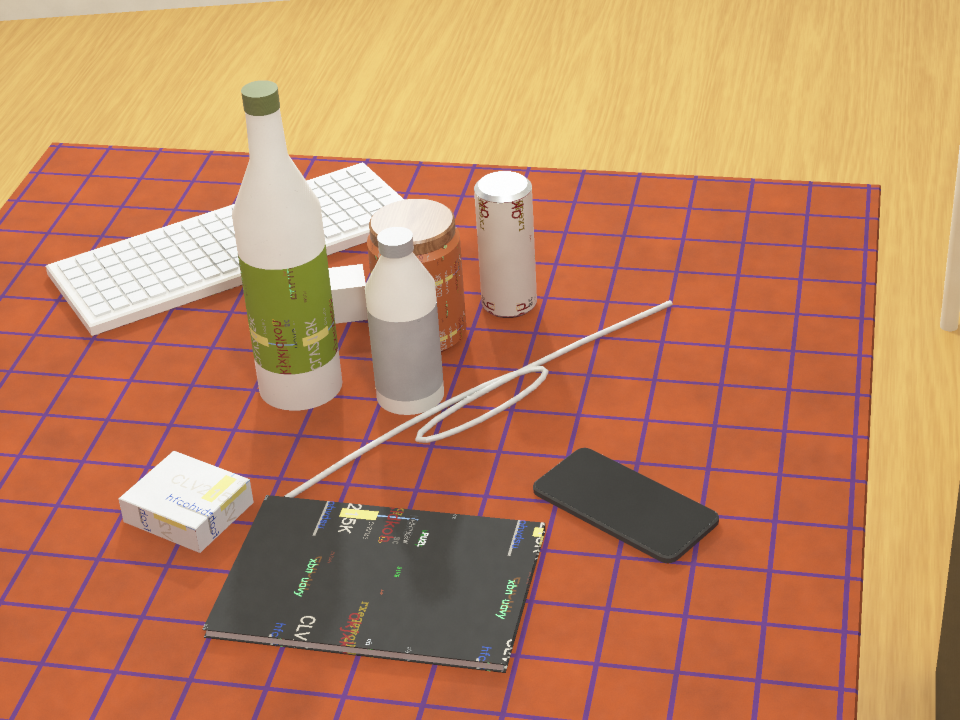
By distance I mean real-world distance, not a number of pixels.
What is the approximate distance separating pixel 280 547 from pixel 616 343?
0.40 meters

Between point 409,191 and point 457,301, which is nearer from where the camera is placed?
point 457,301

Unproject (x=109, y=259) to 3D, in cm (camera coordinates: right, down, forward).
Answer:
(-37.0, -10.0, 183.2)

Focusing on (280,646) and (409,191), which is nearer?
(280,646)

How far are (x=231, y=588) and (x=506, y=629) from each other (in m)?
0.22

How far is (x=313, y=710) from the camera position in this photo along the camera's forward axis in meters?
1.34

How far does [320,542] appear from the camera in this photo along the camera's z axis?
1.48m

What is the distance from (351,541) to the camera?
1478 millimetres

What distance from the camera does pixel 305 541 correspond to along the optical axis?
148.1 centimetres

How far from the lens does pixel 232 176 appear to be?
1989 millimetres

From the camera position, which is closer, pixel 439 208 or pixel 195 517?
pixel 195 517

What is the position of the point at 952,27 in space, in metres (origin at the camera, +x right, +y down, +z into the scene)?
(0.965, -0.679, 3.747)

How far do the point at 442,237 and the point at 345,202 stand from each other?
29.1 cm

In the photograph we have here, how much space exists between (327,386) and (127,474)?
0.633 ft

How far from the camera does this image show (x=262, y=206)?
152.7cm

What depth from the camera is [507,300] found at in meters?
1.72

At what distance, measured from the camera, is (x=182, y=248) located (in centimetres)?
184.2

